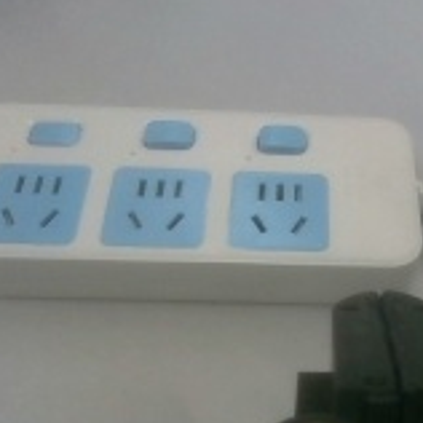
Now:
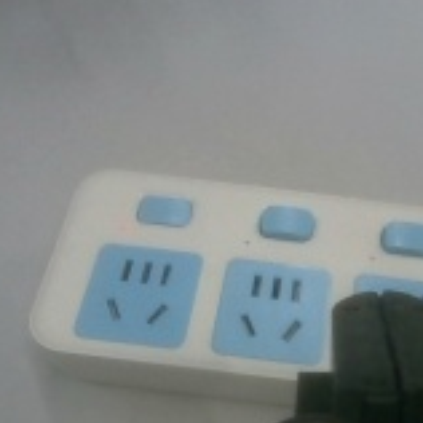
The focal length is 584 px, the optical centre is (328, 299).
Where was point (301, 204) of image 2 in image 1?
[181, 118]
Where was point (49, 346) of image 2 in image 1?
out of view
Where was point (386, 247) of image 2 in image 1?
[261, 148]
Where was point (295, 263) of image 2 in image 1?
[178, 167]
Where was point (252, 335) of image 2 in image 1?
[139, 228]
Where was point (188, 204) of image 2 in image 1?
[76, 126]
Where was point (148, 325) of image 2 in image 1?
[41, 227]
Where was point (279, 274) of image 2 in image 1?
[163, 177]
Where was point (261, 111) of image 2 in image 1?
[152, 57]
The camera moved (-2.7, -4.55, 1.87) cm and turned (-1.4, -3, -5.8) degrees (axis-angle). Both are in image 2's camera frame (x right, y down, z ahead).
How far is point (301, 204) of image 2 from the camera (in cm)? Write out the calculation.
In image 1: (181, 118)
Lens distortion: small
With the camera's turn undone = (181, 118) rotated by (1.4, 3, 5.8) degrees = (232, 92)
Disparity in y = 92 - 204 = -112 px
Pixels from centre = 92 - 299 = -207 px
Depth = (focal length · move down - pixels from centre · move ahead) / disparity = (584 · (-4.55) - (-207) · 1.87) / (-112) = (-2657.2 - (-387.09)) / (-112) = -2270.11 / (-112) = 20.3 cm
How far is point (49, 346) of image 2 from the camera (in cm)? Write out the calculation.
In image 1: out of view, so can't triangulate
Depth ≈ 17.4 cm
